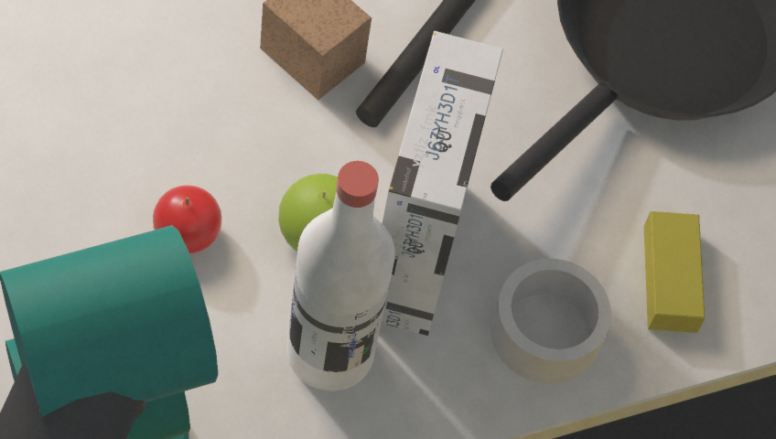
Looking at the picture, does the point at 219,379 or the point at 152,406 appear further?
the point at 219,379

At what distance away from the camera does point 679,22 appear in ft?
6.05

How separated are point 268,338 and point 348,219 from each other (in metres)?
0.27

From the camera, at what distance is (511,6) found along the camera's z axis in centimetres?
183.8

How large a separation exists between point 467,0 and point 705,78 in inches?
9.41

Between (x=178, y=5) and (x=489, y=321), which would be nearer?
(x=489, y=321)

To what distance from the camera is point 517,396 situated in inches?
64.65

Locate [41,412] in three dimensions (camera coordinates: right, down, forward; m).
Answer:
(-0.219, 0.122, 1.202)

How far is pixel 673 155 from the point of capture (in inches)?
69.85

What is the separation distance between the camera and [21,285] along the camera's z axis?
1206 mm

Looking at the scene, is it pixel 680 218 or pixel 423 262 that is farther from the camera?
pixel 680 218

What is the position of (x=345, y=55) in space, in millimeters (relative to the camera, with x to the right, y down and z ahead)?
(-39, -150, 1740)

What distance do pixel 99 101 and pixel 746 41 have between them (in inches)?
24.50

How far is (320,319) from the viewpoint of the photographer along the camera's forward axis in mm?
1512

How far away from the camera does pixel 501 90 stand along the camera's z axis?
1791 millimetres

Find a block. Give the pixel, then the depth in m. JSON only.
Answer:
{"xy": [673, 272], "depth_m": 1.679}

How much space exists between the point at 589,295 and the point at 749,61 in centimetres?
33.0

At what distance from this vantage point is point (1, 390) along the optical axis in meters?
1.60
